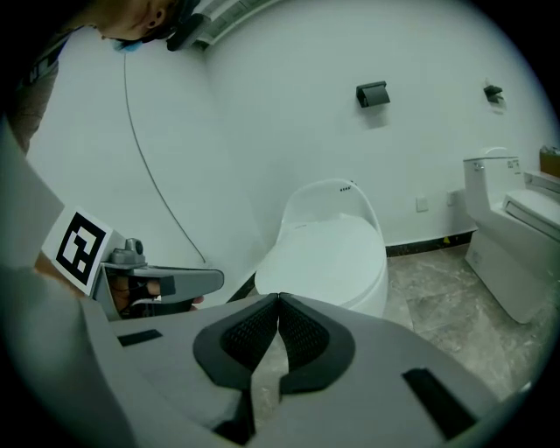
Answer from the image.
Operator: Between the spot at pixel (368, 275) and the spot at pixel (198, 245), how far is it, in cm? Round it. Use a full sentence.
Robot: Between the spot at pixel (198, 245) and the spot at pixel (368, 275), the distance is 85 cm.
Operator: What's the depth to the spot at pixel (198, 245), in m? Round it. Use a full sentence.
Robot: From the lens, the spot at pixel (198, 245) is about 0.73 m away.
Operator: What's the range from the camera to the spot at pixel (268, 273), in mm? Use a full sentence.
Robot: In this image, the depth of the spot at pixel (268, 273) is roughly 359 mm.
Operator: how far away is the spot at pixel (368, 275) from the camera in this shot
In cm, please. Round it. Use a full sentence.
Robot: From where the picture was taken, the spot at pixel (368, 275) is about 22 cm away.
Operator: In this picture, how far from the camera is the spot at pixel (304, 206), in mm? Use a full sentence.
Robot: Relative to the camera, the spot at pixel (304, 206) sits at a depth of 631 mm.
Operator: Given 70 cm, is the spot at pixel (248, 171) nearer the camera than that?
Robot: no
